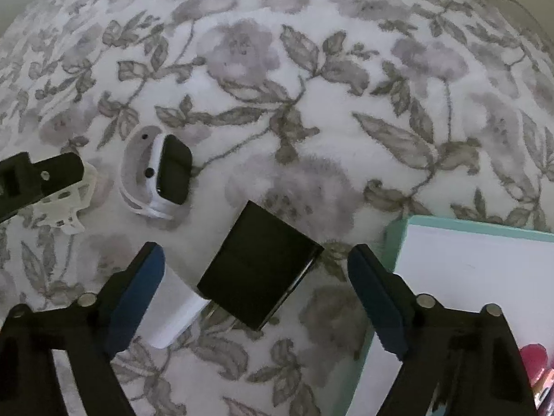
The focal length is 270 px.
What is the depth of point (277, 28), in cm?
19.5
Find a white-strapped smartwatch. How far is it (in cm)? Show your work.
Location: (156, 162)
Opposite edges: (146, 215), (164, 132)
Apparent size = sqrt((164 - 146)^2 + (215 - 132)^2) = 85 px
True size: about 4.7 cm
Depth = focal length * true size / apparent size = 270 * 4.7 / 85 = 14.9 cm
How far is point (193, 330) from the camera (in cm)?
13.2
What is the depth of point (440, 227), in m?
0.111
